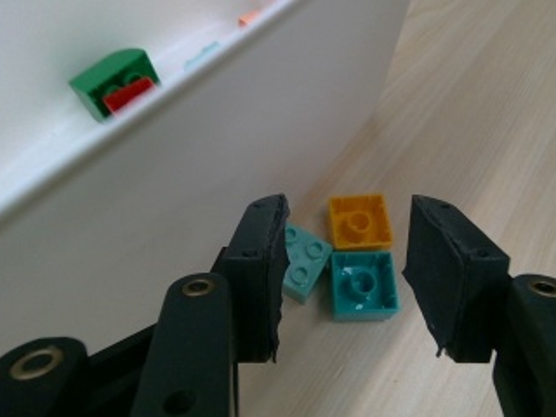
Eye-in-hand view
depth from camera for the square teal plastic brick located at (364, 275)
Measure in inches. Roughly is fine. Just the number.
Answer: 8
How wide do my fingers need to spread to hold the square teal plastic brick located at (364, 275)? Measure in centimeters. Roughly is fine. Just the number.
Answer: 3
